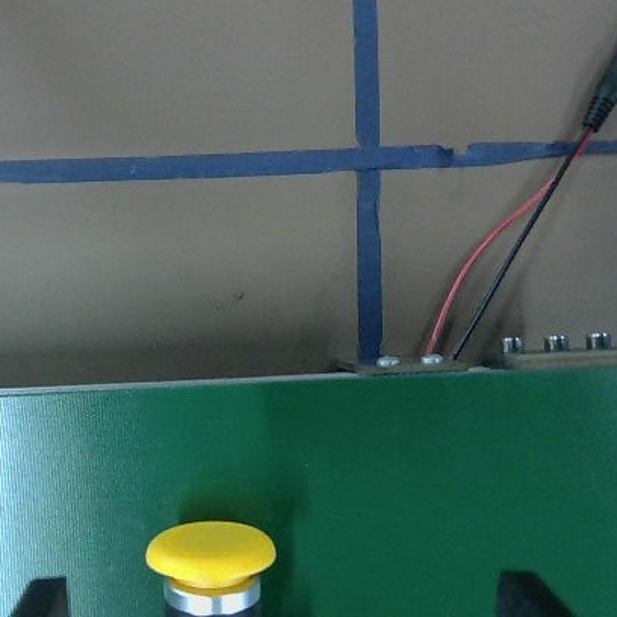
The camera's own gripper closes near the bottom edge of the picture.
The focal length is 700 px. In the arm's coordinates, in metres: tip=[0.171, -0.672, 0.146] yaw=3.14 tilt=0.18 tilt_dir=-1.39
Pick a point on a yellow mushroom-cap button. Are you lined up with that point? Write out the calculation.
Yellow mushroom-cap button: pixel (209, 555)
Going straight down, the gripper lands at: (271, 526)
Gap right in the picture ≈ -0.020 m
Gap up in the picture ≈ -0.005 m
Picture right, in the arm's axes = (cos(yaw), sin(yaw)) = (cos(3.14), sin(3.14)) = (-1.000, 0.002)
Picture up, in the arm's axes = (-sin(yaw), cos(yaw)) = (-0.002, -1.000)
Move = gap right × picture right + gap up × picture up = -0.020 × (-1.000, 0.002) + (-0.005) × (-0.002, -1.000) = (0.020, 0.005) m
Target = tip + move = (0.171, -0.672) + (0.020, 0.005) = (0.191, -0.667) m
Distance to move = √(0.020² + 0.005²) = 0.021 m
Lined up (within 0.02 m)? 0.021 ≥ 0.02, so no
